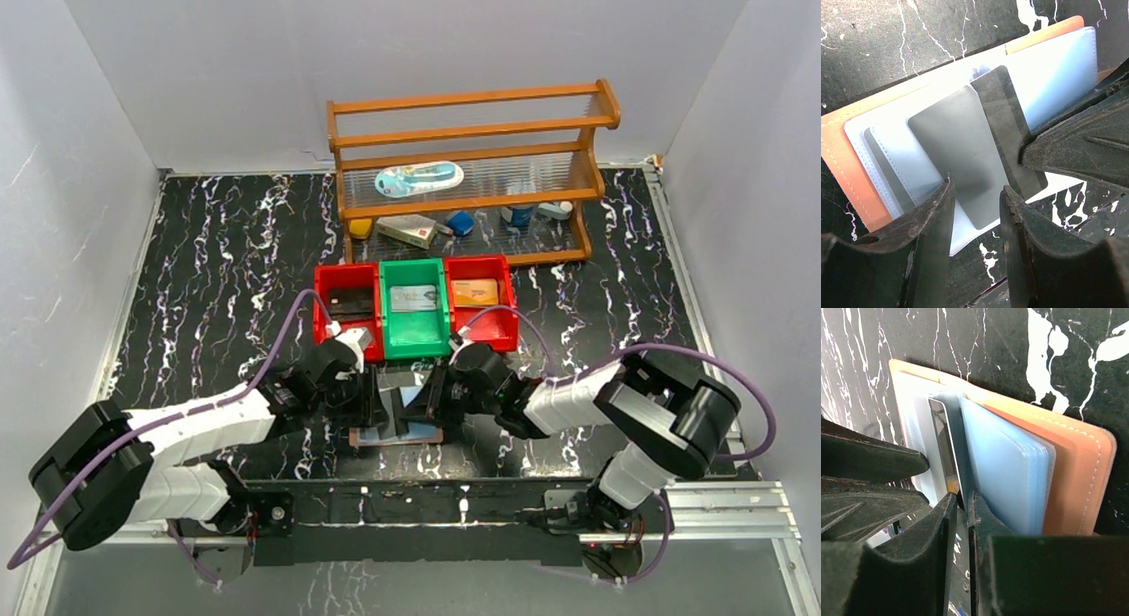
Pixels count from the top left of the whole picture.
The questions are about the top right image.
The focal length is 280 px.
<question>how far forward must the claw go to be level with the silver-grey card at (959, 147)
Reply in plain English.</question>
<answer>The gripper's remaining advance to be level with the silver-grey card at (959, 147) is 1.3cm.</answer>
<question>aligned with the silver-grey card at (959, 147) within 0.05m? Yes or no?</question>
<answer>Yes</answer>
